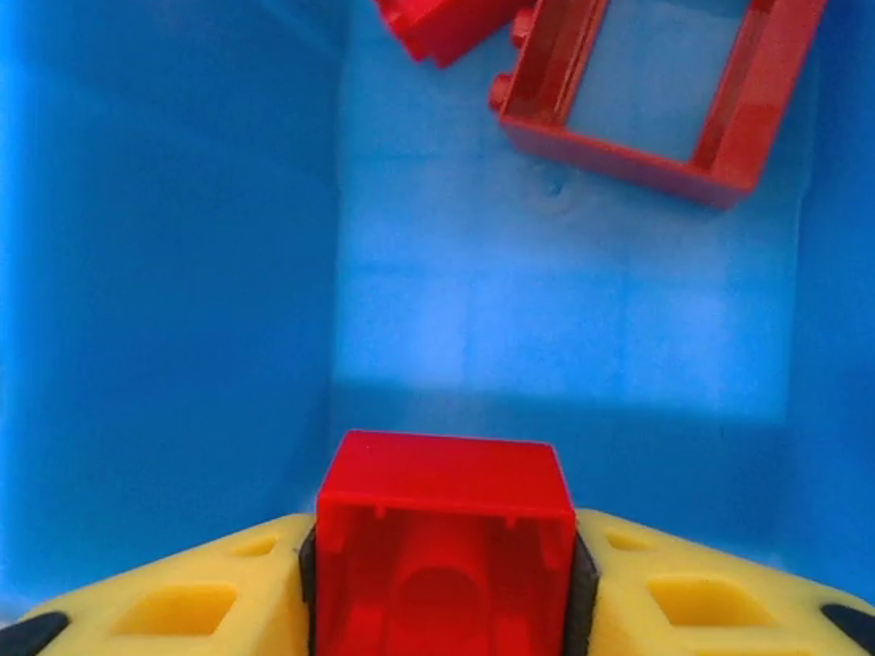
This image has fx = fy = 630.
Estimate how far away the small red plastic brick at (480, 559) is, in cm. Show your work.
Real size ≈ 3.1 cm
Edge pixels: (316, 559), (570, 559)
Size in the image = 570 − 316 = 254 px
Depth = focal length × real size / size in the image = 630 × 3.1 / 254 = 7.7 cm
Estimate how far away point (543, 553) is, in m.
0.076
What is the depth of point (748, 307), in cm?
15.9
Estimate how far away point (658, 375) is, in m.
0.165
